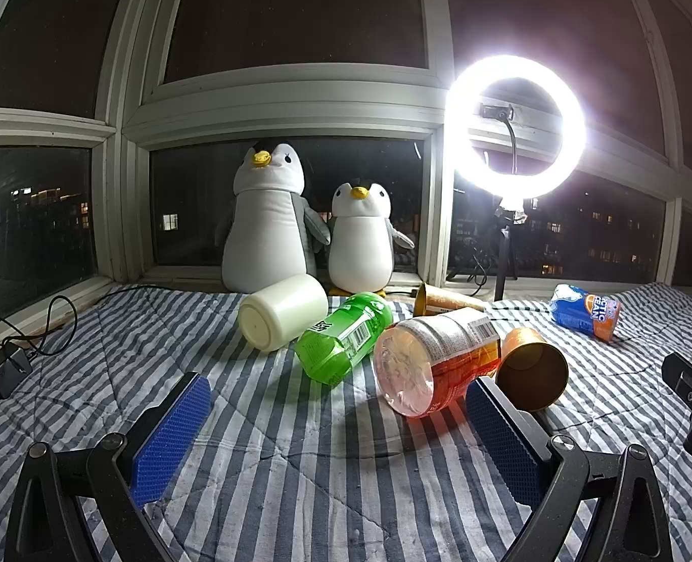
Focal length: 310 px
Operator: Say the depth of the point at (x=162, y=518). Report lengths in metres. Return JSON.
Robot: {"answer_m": 0.13}
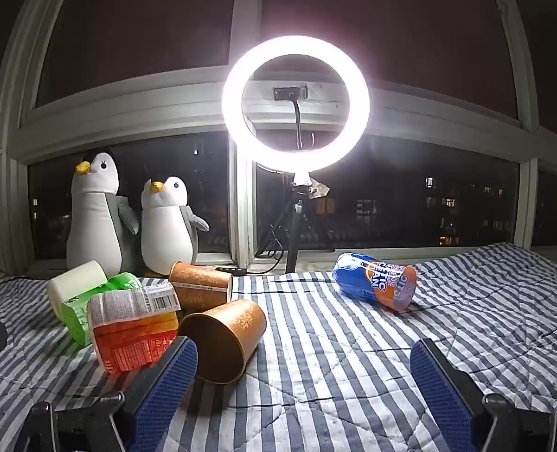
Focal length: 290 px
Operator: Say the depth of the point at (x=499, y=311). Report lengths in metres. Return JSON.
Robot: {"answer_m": 0.33}
